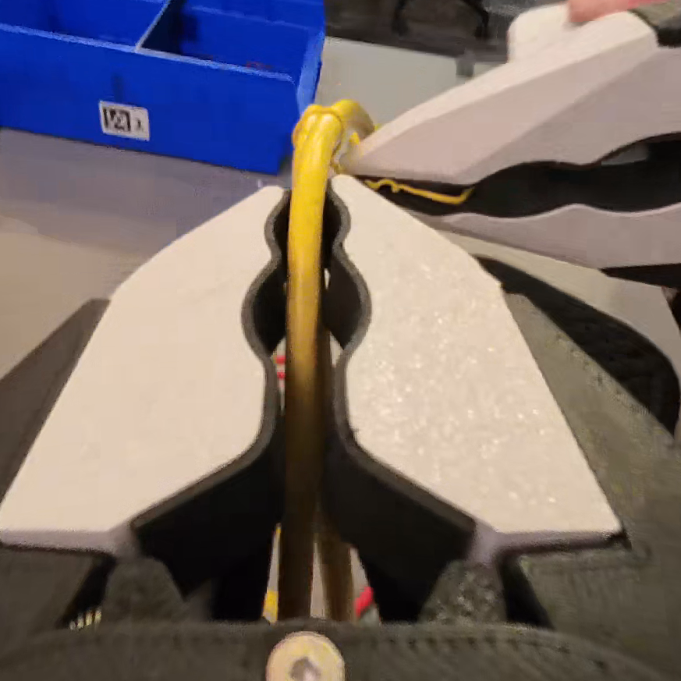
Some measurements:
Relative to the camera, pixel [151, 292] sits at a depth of 9.3 centimeters.
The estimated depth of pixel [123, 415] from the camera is 7.6 centimeters.
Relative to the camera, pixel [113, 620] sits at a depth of 5.9 centimeters.
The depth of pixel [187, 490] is 6.9 centimeters.
